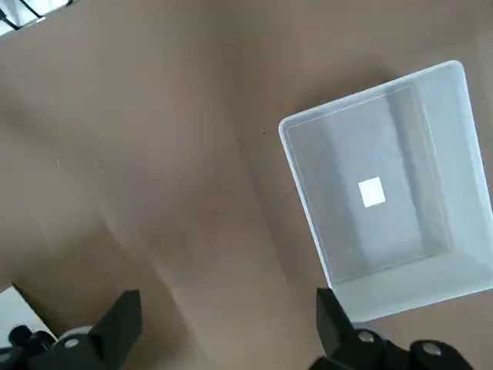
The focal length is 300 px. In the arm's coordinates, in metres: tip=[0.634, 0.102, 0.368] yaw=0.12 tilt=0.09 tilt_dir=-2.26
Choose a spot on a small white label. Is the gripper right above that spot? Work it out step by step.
Small white label: at (370, 188)
Spot straight below the gripper: (257, 180)
Gap right in the image ~ 0.191 m
Gap up in the image ~ -0.014 m
Image right, in the arm's axes = (cos(yaw), sin(yaw)) = (cos(0.12), sin(0.12)) = (0.993, 0.120)
Image up, in the arm's axes = (-sin(yaw), cos(yaw)) = (-0.120, 0.993)
Move = gap right * image right + gap up * image up = 0.191 * (0.993, 0.120) + (-0.014) * (-0.120, 0.993) = (0.191, 0.009) m
Goal = tip + move = (0.634, 0.102) + (0.191, 0.009) = (0.825, 0.111) m
Distance to move = sqrt(0.191**2 + 0.009**2) = 0.191 m
Lined up (within 0.02 m)? 0.191 >= 0.02, so no
